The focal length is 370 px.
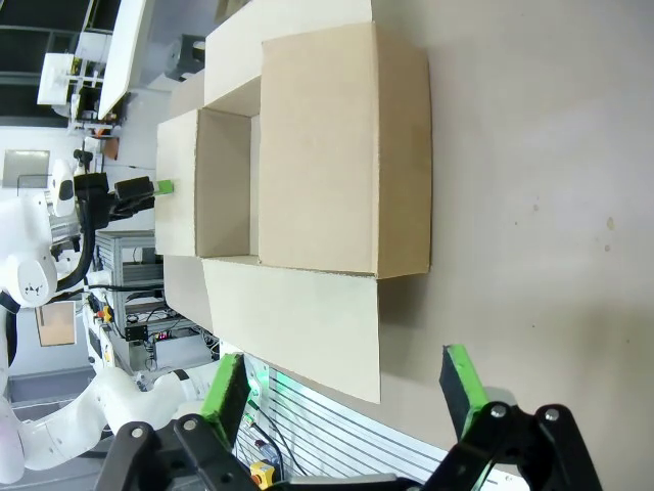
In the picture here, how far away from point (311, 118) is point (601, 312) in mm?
331

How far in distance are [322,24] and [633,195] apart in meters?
0.36

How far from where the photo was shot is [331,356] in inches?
15.30

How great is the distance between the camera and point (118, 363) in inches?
75.97

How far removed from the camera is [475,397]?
113 mm

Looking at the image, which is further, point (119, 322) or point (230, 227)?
point (119, 322)

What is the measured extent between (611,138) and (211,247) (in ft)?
1.86

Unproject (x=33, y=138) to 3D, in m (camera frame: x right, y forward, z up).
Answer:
(-4.277, 3.979, 1.655)

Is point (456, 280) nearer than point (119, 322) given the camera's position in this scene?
Yes

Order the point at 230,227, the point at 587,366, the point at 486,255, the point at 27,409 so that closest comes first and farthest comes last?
the point at 587,366 < the point at 486,255 < the point at 230,227 < the point at 27,409

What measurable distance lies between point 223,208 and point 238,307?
181mm

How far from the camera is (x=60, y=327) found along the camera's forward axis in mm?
2343

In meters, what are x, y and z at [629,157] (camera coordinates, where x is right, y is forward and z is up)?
(0.270, 0.245, 0.086)

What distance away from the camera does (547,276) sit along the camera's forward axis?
0.31 m

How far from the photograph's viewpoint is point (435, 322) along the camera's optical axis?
0.40m

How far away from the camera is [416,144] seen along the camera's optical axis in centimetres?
36.4

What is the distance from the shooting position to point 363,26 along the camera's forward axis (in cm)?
30.9

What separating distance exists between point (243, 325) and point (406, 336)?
0.23 metres

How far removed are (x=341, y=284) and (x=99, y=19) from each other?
633.5 centimetres

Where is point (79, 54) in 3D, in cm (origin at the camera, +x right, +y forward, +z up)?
(-312.4, 342.7, 248.4)

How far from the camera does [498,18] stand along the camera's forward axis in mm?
314

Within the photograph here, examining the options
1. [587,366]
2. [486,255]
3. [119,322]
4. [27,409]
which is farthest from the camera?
[27,409]

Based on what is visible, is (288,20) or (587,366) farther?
(288,20)
